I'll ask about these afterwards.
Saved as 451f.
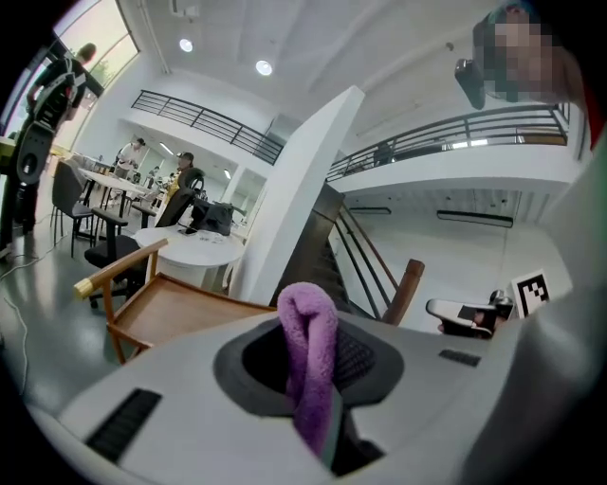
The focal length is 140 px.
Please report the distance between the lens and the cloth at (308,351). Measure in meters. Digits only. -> 0.079
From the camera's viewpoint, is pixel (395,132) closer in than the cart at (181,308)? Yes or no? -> no
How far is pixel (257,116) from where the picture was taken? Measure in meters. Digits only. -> 3.379
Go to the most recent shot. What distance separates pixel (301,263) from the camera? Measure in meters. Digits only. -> 0.623
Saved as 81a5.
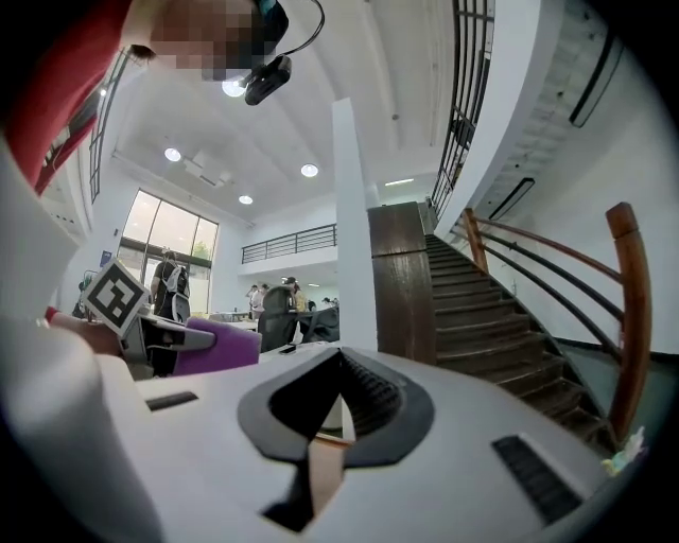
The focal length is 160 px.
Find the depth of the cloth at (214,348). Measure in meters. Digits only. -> 0.186
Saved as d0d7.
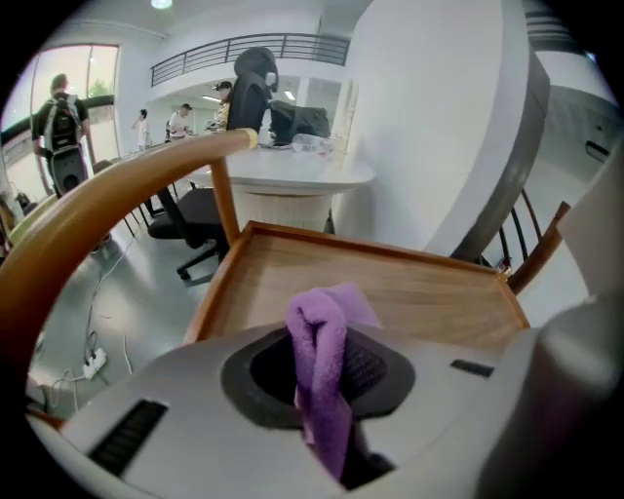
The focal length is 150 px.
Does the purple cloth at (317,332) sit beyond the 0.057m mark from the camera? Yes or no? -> yes
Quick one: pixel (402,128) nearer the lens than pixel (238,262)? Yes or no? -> no
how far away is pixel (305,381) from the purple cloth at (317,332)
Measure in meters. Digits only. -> 0.037
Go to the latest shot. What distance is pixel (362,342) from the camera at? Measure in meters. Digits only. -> 0.071
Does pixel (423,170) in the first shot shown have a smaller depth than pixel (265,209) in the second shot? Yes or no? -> yes
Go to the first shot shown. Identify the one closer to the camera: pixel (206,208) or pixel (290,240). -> pixel (290,240)
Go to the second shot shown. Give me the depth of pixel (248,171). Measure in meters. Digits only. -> 4.015
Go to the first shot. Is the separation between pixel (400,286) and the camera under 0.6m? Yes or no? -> no
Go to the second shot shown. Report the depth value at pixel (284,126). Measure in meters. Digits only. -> 3.099
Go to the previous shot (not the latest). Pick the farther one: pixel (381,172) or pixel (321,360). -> pixel (381,172)
